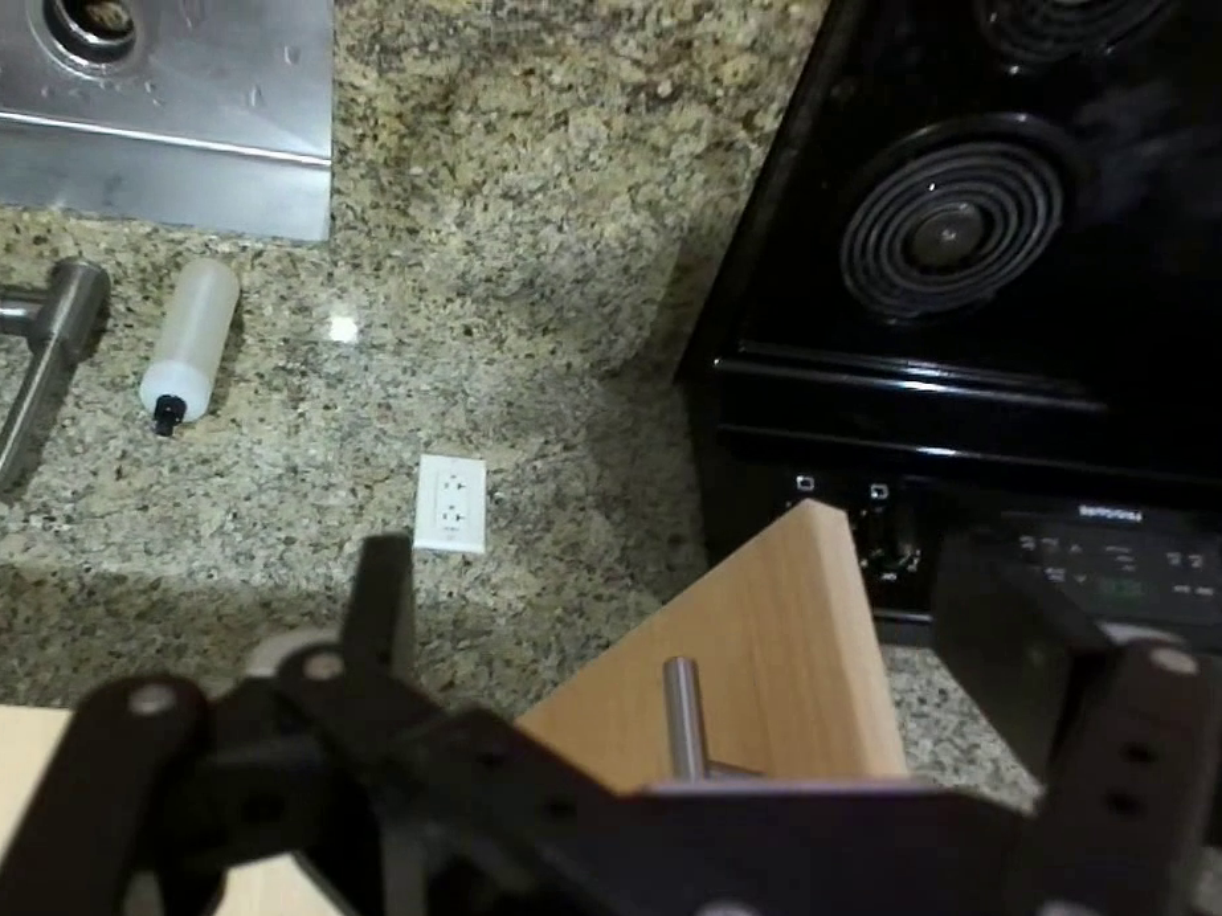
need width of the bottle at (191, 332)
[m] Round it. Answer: 0.06 meters
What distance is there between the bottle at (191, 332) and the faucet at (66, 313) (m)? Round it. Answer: 0.15 meters
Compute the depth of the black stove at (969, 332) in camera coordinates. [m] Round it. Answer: 0.96 meters
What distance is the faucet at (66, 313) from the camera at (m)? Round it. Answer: 1.01 meters
